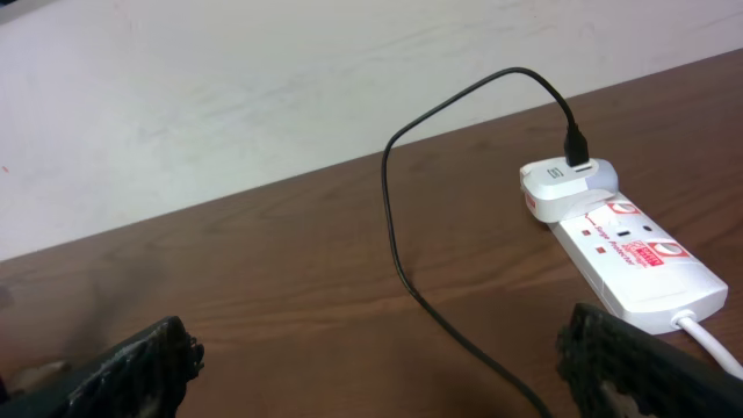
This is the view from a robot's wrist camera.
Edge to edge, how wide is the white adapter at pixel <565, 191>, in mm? 50mm.
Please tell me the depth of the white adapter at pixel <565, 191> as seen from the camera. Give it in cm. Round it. 30cm.
